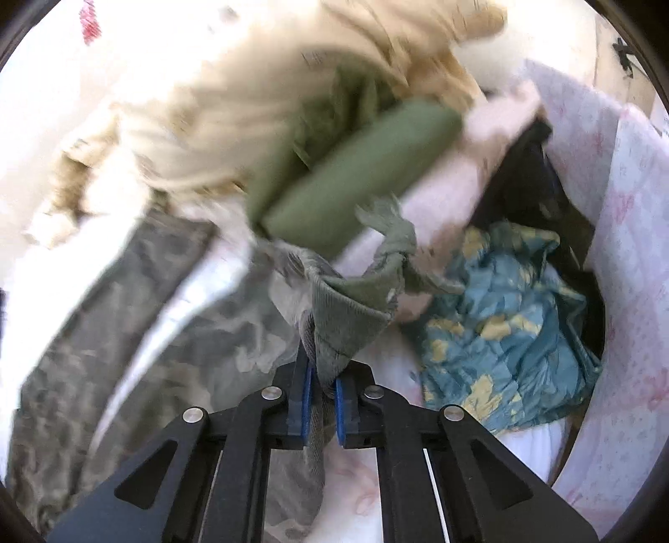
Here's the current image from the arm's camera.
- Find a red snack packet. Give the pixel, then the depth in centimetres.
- I can't find the red snack packet in this picture.
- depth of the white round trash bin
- This image doesn't seem to have a white round trash bin in it.
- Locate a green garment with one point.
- column 359, row 188
